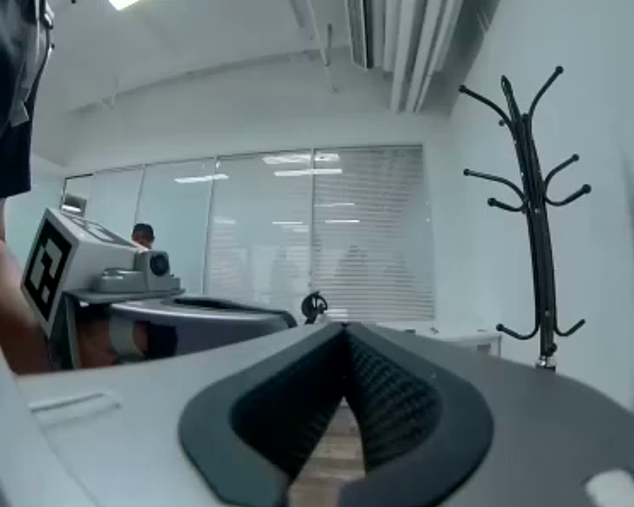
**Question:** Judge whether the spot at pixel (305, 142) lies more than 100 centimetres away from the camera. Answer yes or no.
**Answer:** Yes.

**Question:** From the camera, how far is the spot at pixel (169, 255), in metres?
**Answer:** 2.699 metres.

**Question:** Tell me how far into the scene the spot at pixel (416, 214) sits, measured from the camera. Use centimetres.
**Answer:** Close to 215.2 centimetres.

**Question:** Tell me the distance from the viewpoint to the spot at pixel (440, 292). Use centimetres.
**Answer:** Close to 206.4 centimetres.

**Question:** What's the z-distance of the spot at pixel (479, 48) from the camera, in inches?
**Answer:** The camera is 45.9 inches from the spot at pixel (479, 48).

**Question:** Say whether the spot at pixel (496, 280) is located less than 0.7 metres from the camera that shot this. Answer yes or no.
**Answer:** No.

